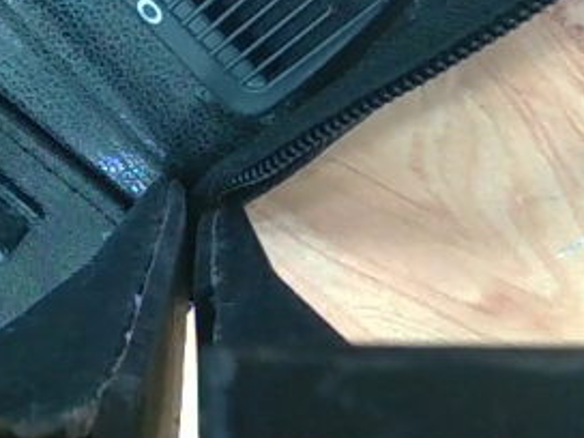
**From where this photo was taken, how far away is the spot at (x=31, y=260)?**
Around 158 millimetres.

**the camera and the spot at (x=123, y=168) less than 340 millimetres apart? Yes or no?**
Yes.

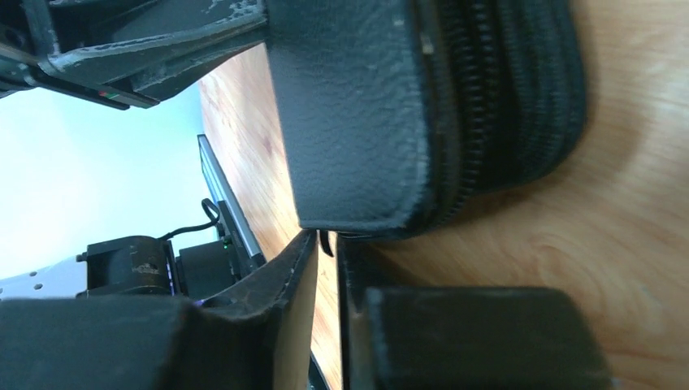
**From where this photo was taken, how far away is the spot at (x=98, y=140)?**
Around 563 millimetres.

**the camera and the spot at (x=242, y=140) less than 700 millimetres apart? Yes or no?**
Yes.

